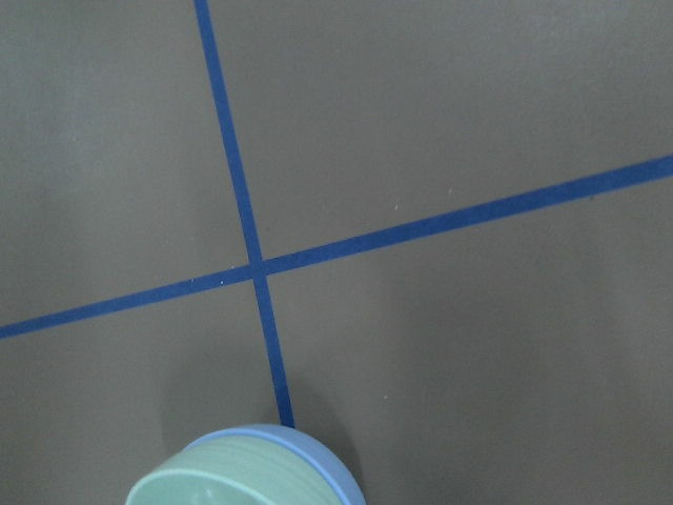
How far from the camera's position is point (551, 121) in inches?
10.08

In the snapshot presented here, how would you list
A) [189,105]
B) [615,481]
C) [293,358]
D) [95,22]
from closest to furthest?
[615,481] → [293,358] → [189,105] → [95,22]

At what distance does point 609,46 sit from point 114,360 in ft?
1.222

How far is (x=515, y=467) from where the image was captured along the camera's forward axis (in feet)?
0.868

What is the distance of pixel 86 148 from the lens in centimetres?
36.4

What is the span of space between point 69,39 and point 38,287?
19.4 cm

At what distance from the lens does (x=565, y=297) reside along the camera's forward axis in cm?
25.5

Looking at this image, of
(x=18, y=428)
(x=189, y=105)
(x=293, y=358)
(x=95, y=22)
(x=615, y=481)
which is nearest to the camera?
(x=615, y=481)

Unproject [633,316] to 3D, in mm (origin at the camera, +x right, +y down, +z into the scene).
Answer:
(150, 33, 245)

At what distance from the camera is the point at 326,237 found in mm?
300

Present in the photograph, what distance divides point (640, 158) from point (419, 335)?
147 millimetres

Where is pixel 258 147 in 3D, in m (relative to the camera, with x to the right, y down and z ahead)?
(-0.051, -0.067, 0.315)

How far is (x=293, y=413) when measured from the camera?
1.015ft

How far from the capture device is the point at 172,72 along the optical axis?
337mm

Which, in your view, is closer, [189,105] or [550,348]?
[550,348]

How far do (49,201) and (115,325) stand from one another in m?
0.113

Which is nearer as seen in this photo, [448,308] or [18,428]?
[448,308]

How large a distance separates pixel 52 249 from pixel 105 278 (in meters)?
0.058

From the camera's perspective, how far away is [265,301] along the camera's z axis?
0.315m

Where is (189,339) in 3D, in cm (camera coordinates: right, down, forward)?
(-10.1, 6.1, 33.5)

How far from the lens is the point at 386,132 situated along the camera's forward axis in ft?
0.940

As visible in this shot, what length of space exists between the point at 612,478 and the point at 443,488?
88mm

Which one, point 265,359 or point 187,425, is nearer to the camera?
point 265,359
